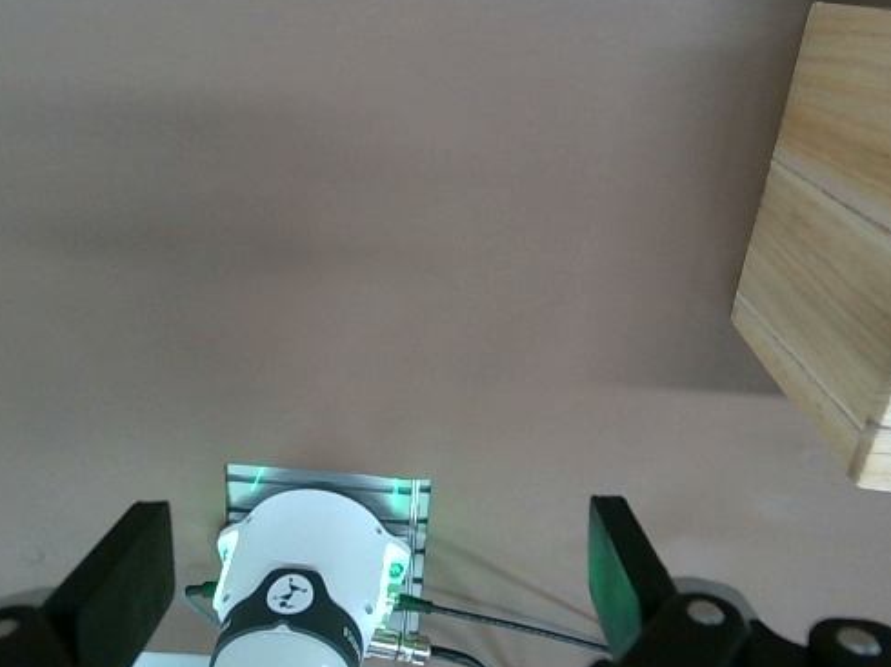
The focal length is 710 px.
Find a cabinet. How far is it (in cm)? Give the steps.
Position in the image: (879, 273)
Opposite edges: (868, 9), (868, 487)
Size in pixels = 487 - 9 = 478 px
Real size ≈ 28.0 cm
Distance = focal length * real size / size in pixels = 710 * 28.0 / 478 = 41.6 cm
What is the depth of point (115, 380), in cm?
61.8
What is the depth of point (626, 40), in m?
0.501
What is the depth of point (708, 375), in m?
0.598
